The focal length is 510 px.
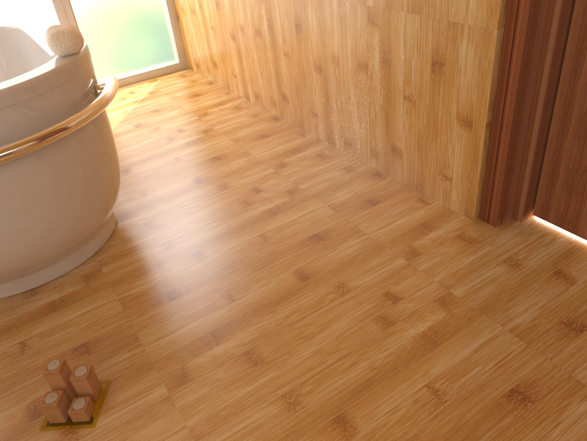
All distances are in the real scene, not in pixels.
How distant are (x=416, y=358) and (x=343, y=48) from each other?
129 cm

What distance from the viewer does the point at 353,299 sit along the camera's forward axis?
1536mm

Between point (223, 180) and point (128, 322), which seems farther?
point (223, 180)

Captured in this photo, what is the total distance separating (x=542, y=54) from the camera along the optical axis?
147 cm

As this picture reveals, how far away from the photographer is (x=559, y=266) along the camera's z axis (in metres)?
1.57

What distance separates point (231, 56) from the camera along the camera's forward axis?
299 centimetres

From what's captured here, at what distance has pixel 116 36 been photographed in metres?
3.36

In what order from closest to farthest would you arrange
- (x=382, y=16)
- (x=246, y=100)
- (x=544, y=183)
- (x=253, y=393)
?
(x=253, y=393)
(x=544, y=183)
(x=382, y=16)
(x=246, y=100)

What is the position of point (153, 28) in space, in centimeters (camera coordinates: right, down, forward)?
(-96, -130, 347)

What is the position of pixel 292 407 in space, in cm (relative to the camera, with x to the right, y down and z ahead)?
(0, 46, 125)

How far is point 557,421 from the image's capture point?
1147mm

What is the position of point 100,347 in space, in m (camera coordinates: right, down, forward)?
(-0.56, 0.37, 1.48)

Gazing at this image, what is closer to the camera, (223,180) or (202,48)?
(223,180)

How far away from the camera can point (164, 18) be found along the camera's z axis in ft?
11.4

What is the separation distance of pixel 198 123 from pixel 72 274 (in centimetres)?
127

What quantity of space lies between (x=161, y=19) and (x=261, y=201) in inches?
81.3

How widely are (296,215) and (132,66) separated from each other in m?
2.18

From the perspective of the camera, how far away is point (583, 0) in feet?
4.46

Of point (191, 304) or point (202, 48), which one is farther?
point (202, 48)

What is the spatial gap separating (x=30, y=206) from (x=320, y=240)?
36.4 inches

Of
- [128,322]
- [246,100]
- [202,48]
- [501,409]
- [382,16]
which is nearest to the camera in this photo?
[501,409]

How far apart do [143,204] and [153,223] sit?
6.9 inches

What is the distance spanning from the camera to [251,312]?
1.53 m
